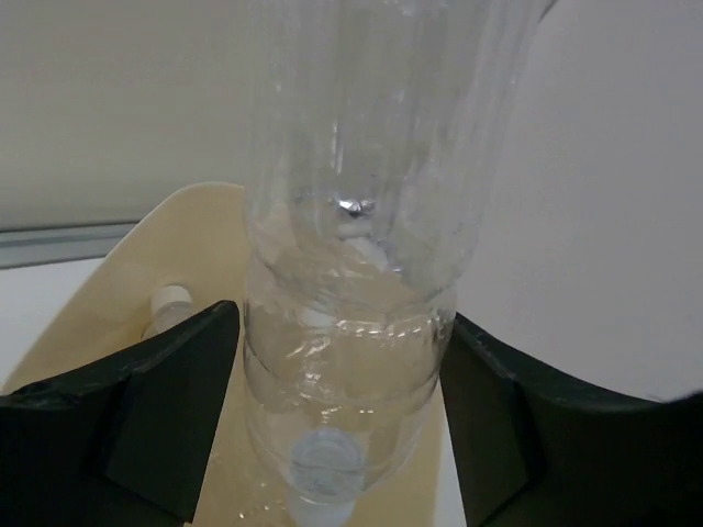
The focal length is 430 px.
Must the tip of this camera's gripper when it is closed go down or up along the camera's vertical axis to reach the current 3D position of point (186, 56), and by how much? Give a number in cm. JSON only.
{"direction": "up", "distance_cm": 19.7}

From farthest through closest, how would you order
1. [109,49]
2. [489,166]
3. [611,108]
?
1. [489,166]
2. [611,108]
3. [109,49]

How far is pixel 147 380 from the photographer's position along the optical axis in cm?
8.8

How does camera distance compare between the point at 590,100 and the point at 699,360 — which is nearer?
the point at 699,360

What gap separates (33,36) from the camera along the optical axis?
0.300 meters

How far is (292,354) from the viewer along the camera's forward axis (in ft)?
0.419

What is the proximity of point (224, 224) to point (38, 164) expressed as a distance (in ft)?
0.773

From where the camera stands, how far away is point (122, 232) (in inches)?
20.36

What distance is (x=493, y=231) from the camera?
61.0 cm

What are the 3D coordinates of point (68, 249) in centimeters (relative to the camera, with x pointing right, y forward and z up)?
(-31.0, 46.8, 2.0)

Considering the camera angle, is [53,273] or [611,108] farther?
[611,108]

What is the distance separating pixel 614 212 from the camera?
1.617 feet

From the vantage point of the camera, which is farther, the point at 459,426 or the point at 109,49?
the point at 109,49

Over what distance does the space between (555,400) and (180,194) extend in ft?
0.768

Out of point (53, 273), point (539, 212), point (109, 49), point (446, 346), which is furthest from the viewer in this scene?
point (539, 212)

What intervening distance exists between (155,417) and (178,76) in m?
0.369

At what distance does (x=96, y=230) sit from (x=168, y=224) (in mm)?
303

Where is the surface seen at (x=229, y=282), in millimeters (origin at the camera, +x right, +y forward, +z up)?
(-96, 337, -12)

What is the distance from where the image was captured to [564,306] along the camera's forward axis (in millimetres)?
550

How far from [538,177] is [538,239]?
0.081 metres

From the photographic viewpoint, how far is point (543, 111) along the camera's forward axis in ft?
1.760

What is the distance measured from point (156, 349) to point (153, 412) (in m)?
0.015

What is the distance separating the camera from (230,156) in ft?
1.666

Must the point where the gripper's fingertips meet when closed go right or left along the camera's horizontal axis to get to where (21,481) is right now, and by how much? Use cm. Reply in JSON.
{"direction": "left", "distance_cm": 3.9}

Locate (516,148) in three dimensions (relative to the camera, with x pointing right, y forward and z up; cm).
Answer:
(21.9, 56.9, 15.8)

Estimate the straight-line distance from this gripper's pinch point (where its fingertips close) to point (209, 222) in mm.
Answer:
170

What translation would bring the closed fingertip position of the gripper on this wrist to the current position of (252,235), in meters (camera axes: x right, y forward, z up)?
(-0.062, 0.146, 0.039)
